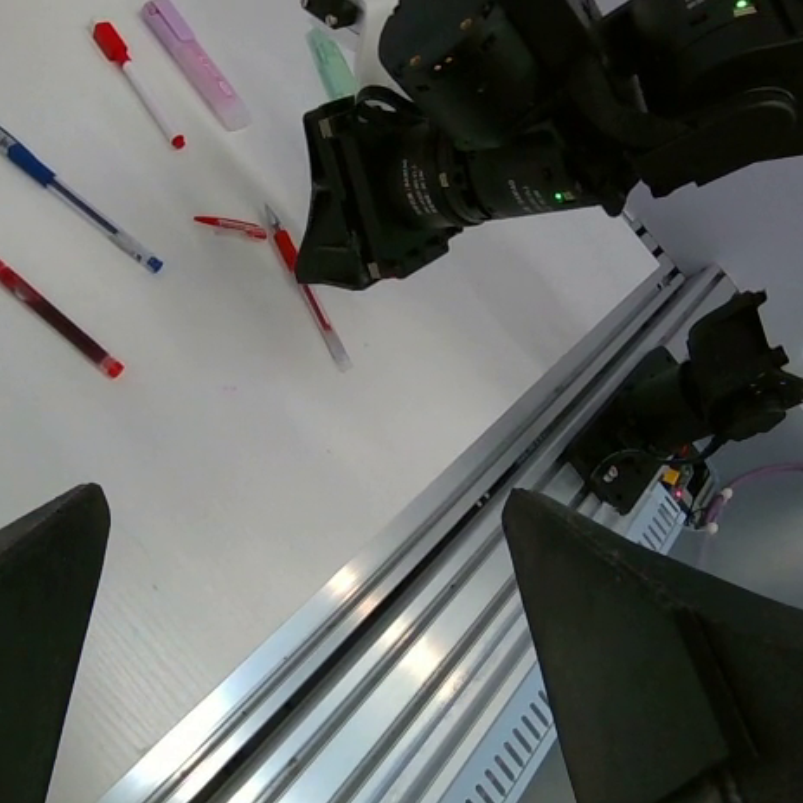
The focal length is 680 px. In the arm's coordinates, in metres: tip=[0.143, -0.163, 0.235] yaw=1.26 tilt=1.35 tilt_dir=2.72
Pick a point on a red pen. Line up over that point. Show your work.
Red pen: at (281, 237)
Spot straight below the gripper: (112, 640)
Error right in the image ≈ 0.076 m
Error up in the image ≈ 0.281 m
Image right, in the arm's axes = (cos(yaw), sin(yaw)) = (cos(1.26), sin(1.26)) = (0.306, 0.952)
Image up, in the arm's axes = (-sin(yaw), cos(yaw)) = (-0.952, 0.306)
Move = error right * image right + error up * image up = 0.076 * (0.306, 0.952) + 0.281 * (-0.952, 0.306) = (-0.244, 0.158) m
New position = tip + move = (0.143, -0.163) + (-0.244, 0.158) = (-0.101, -0.005) m
Distance to move = sqrt((-0.244)^2 + 0.158^2) = 0.291 m
Already lined up (within 0.02 m)? 0.291 >= 0.02, so no
